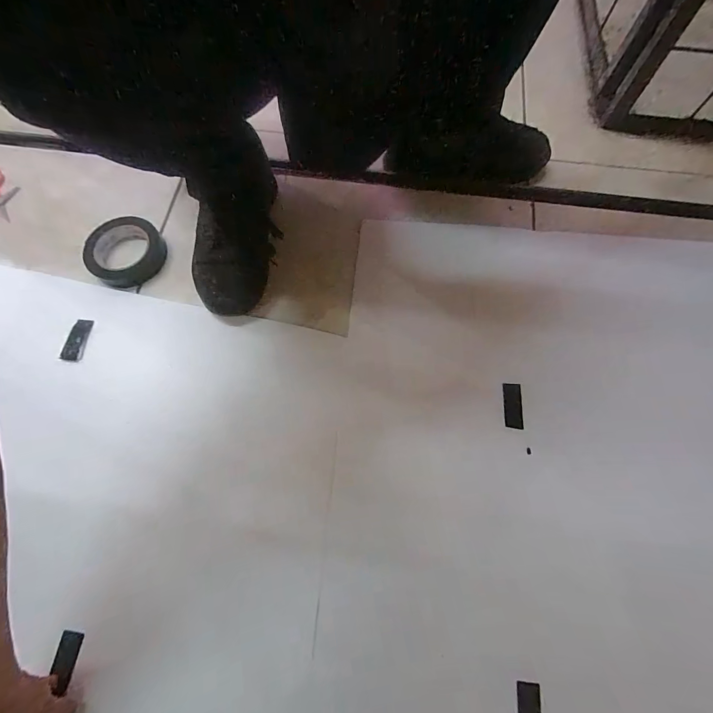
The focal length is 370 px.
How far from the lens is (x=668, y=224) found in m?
0.62

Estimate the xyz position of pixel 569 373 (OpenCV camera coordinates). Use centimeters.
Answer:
(40.3, 3.3, 70.1)

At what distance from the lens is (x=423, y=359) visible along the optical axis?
1.757 feet

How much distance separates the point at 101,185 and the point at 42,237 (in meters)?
0.13

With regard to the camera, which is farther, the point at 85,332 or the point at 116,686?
the point at 85,332

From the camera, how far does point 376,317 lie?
0.55 meters

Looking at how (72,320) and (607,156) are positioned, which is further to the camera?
(607,156)

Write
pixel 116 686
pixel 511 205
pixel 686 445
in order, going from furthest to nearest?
pixel 511 205, pixel 686 445, pixel 116 686

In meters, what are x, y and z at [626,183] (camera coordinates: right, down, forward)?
(0.519, -0.334, 0.713)

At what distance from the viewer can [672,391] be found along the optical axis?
1.867 feet

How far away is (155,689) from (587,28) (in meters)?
1.31

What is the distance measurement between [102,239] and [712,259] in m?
0.99

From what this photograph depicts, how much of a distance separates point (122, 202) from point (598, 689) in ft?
3.04

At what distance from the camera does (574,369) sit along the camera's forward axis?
2.283 ft

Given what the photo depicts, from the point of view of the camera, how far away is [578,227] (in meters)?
0.62

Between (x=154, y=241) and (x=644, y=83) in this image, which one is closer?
(x=154, y=241)

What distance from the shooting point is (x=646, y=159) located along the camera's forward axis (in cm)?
70.9

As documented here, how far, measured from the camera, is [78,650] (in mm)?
409

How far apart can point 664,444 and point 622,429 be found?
0.06 m

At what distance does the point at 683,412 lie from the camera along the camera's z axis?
544mm

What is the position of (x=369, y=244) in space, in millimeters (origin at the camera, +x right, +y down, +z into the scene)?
(21, -179, 595)

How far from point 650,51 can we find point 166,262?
2.881 feet

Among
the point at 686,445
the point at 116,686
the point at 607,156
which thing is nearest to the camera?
the point at 116,686
